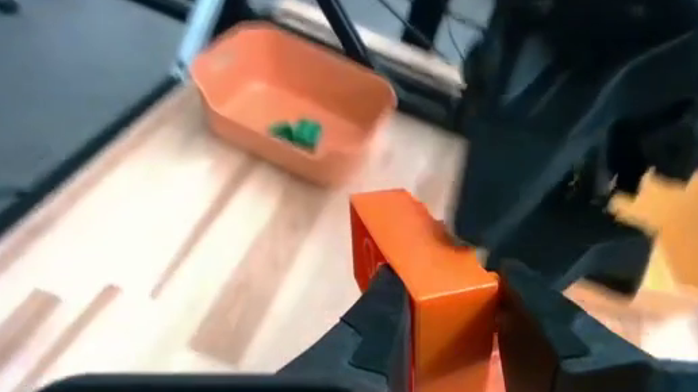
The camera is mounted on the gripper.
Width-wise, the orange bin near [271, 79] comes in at 0.221 m.
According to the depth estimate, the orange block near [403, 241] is 0.113 m from the camera.
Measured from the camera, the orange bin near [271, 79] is 0.574 m away.
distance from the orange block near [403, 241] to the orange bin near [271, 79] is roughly 0.523 m
